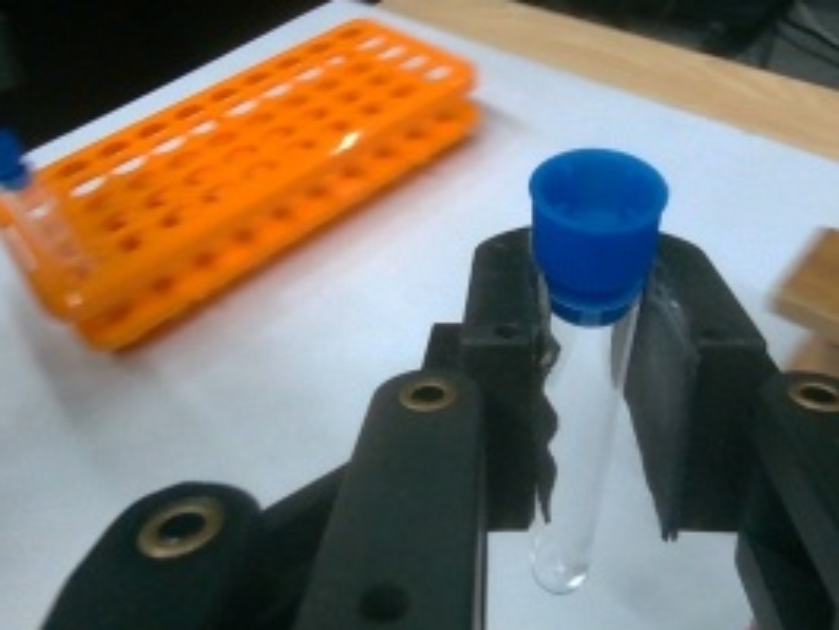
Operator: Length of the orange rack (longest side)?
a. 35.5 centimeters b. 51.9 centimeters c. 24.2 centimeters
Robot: c.
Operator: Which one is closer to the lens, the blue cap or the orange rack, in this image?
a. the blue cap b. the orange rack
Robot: a.
